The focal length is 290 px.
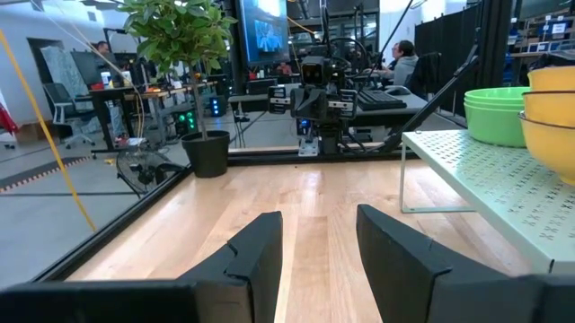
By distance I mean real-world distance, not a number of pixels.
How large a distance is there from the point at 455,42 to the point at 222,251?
3.749m

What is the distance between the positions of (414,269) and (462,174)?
25.4cm

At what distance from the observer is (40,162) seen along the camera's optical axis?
163.75 inches

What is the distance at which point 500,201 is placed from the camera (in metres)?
0.225

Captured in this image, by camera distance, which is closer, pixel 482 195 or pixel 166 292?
pixel 166 292

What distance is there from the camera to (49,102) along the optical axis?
4.455 meters

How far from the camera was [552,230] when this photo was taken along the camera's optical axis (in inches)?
7.39

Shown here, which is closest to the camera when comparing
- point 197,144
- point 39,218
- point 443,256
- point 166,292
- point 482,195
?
point 166,292

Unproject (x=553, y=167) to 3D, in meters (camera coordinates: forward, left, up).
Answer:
(0.232, -0.213, -0.002)

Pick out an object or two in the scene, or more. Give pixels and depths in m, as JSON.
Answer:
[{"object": "green bowls", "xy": [494, 113], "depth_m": 0.339}, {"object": "yellow-sided bowls", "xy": [552, 107], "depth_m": 0.217}]

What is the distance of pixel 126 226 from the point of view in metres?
0.515

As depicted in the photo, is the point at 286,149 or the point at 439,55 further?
the point at 439,55

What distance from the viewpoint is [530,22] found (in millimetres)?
4758

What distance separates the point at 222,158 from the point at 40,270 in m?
0.419

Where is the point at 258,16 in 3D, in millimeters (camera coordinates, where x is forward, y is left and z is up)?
(1132, 124, 581)

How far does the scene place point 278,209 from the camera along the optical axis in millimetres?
544

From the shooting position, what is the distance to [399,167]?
0.703 meters

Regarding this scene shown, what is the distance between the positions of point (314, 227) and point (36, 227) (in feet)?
9.919
